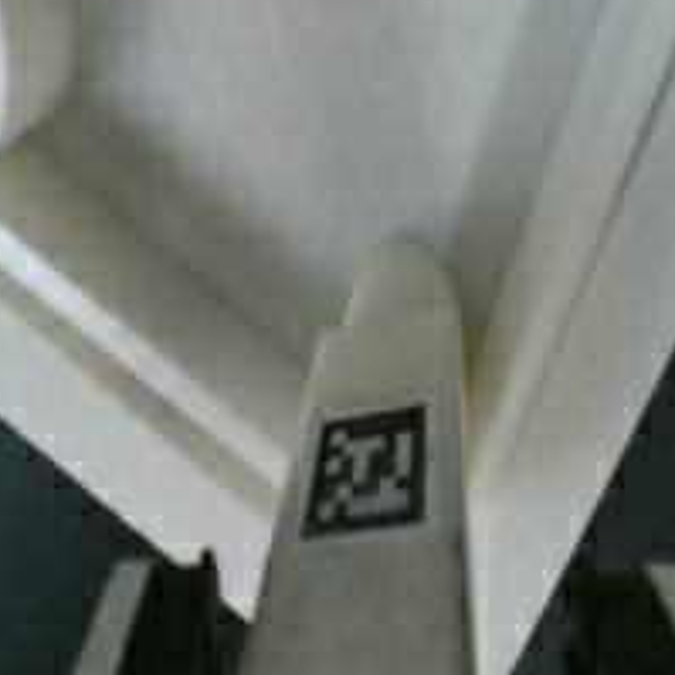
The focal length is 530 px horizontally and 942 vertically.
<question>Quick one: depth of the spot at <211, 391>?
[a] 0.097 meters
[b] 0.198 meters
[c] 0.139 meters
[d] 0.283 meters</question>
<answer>c</answer>
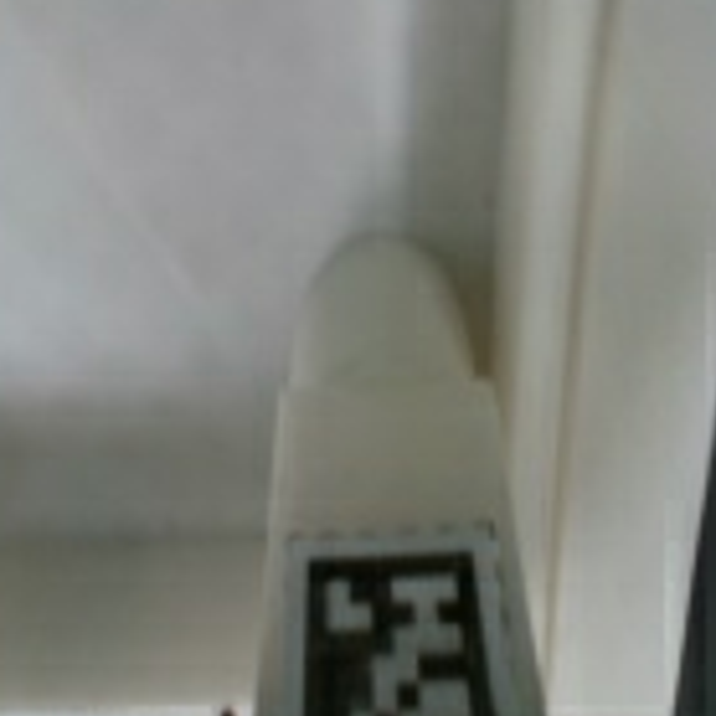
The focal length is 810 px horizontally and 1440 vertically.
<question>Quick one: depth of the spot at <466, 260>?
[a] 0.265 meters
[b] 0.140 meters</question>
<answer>b</answer>
